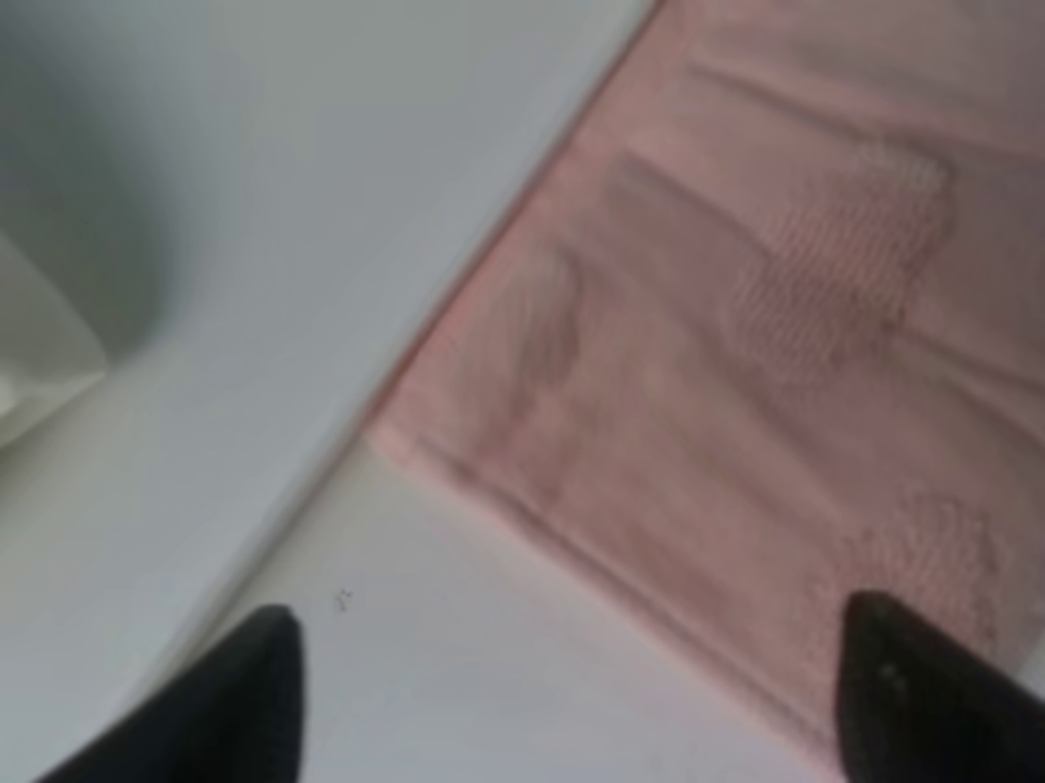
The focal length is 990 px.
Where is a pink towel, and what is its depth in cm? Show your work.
Location: (738, 367)
Opposite edges: (642, 615), (1015, 90)
Size in the image = √((1015 − 642)² + (615 − 90)²) = 644 px
Real size ≈ 13.1 cm
Distance = focal length × real size / size in the image = 990 × 13.1 / 644 = 20.1 cm
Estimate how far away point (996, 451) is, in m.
0.19
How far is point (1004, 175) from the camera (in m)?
0.20
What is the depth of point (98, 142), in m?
0.24
